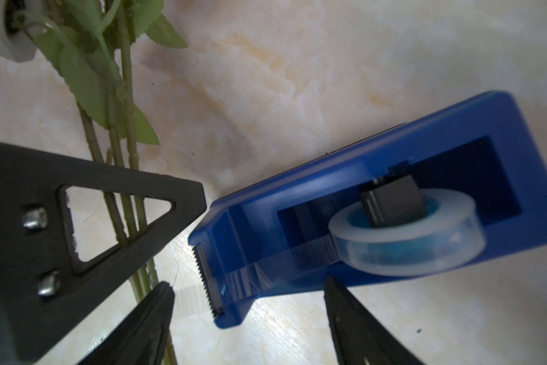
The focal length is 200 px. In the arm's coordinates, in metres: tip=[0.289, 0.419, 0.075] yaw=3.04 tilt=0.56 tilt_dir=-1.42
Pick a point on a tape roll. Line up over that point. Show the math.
Tape roll: pixel (426, 246)
Going straight down, the gripper lands at: (249, 292)
Error right in the image ≈ 0.066 m
Error up in the image ≈ 0.026 m
Image right, in the arm's axes = (cos(yaw), sin(yaw)) = (cos(3.04), sin(3.04)) = (-0.995, 0.101)
Image up, in the arm's axes = (-sin(yaw), cos(yaw)) = (-0.101, -0.995)
Move = error right × image right + error up × image up = 0.066 × (-0.995, 0.101) + 0.026 × (-0.101, -0.995) = (-0.068, -0.019) m
Target = tip + move = (0.289, 0.419) + (-0.068, -0.019) = (0.221, 0.400) m
Distance to move = √((-0.068)² + (-0.019)²) = 0.071 m
Already lined up (within 0.02 m)? 0.071 ≥ 0.02, so no
